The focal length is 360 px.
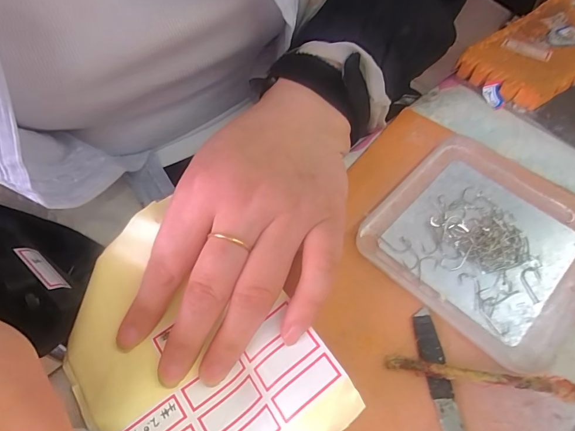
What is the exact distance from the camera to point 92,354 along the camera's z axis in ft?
0.569

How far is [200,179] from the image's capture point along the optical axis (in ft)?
0.529

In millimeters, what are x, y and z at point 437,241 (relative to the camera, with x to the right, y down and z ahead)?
(85, 15, 202)

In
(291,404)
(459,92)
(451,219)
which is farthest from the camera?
(459,92)

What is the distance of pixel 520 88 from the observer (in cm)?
26.0

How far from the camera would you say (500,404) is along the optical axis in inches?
6.04

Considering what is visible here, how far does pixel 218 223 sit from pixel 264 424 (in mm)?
89

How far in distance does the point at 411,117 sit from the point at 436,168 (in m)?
0.046

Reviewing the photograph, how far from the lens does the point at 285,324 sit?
15.6cm

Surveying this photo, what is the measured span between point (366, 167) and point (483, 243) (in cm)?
8.2

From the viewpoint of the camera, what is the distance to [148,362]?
16.6 centimetres

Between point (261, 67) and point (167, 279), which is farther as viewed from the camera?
point (261, 67)

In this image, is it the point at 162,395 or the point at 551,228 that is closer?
the point at 162,395

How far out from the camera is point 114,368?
6.60 inches

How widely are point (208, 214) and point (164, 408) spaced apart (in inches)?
3.56

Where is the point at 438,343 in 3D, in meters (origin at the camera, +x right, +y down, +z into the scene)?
(0.073, 0.063, 0.170)

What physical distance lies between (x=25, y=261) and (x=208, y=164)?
4.85 inches

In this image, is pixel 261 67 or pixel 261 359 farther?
pixel 261 67

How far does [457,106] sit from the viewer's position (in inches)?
10.30

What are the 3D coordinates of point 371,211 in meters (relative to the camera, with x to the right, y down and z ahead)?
(0.049, -0.002, 0.211)

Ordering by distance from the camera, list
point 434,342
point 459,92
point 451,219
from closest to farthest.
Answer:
point 434,342 → point 451,219 → point 459,92

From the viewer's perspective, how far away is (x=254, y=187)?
160mm

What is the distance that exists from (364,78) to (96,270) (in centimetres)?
19.4
